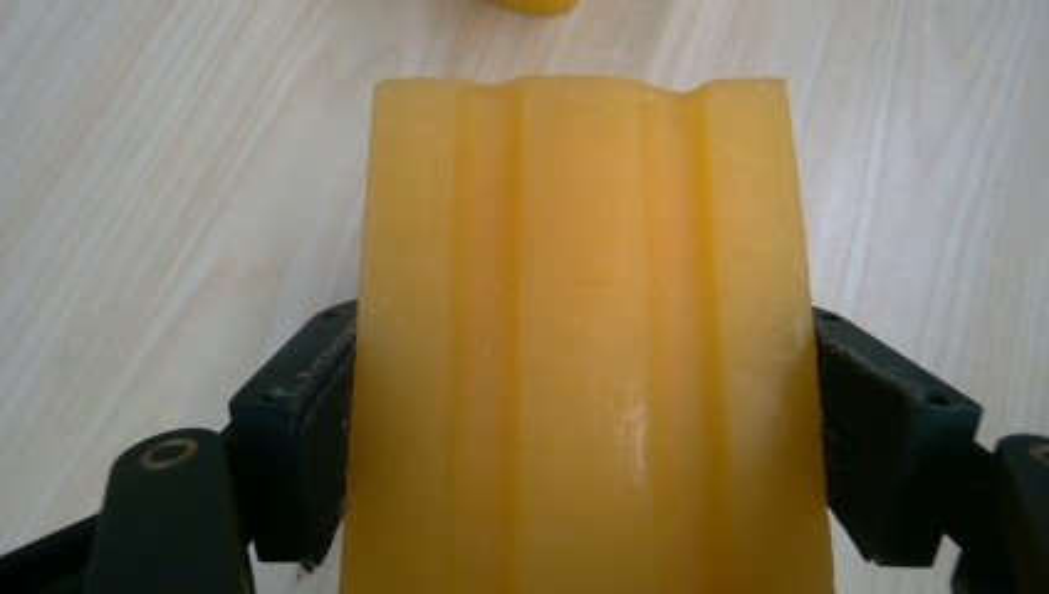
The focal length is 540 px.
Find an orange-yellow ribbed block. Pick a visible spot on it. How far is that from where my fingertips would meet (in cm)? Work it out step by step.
Where the fingertips would meet: at (570, 333), depth ≈ 11.4 cm
Orange-yellow ribbed block: at (587, 454), depth ≈ 7.2 cm
Ahead = object depth − fingertip depth = 7.2 − 11.4 = -4.2 cm
Right of the fingertips ≈ -0.1 cm
Down from the fingertips ≈ 1.4 cm
Distance = √(ahead² + right² + down²) = √((-4.2)² + (-0.1)² + 1.4²) = 4.4 cm
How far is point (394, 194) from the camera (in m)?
0.08
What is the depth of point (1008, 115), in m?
0.16
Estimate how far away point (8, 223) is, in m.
0.17
